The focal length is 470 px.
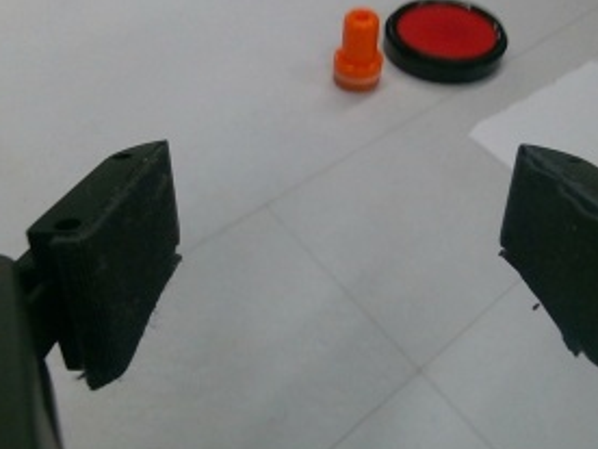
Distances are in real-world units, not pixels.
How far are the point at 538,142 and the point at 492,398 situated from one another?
0.131 m

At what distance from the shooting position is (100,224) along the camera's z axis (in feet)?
0.252

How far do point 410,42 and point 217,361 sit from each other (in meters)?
0.195

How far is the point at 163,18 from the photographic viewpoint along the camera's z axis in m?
0.293

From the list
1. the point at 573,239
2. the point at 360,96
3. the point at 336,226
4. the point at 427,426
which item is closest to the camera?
the point at 573,239

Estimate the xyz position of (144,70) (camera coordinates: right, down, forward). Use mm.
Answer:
(-86, -85, 261)

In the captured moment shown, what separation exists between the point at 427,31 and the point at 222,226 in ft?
0.542

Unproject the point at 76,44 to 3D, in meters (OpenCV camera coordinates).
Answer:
(-0.130, -0.106, 0.276)

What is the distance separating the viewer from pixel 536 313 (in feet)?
0.565

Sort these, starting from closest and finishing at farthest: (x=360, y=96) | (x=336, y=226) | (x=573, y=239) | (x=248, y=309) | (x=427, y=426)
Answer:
(x=573, y=239)
(x=427, y=426)
(x=248, y=309)
(x=336, y=226)
(x=360, y=96)

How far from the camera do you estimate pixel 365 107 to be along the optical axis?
0.241 metres

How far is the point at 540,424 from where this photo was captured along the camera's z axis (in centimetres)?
14.9

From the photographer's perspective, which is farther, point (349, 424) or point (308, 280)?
point (308, 280)

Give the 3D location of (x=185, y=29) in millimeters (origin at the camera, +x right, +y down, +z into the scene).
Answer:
(-69, -119, 285)

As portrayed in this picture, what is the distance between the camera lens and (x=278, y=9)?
29.8 cm

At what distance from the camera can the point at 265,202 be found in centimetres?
20.4

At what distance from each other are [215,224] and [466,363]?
0.110m

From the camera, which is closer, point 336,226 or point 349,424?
point 349,424

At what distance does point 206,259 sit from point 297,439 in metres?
0.076

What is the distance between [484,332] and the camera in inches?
6.60

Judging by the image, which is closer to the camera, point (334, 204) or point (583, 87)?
point (334, 204)

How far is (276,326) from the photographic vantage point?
17.0cm

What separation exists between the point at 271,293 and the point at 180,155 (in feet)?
0.282
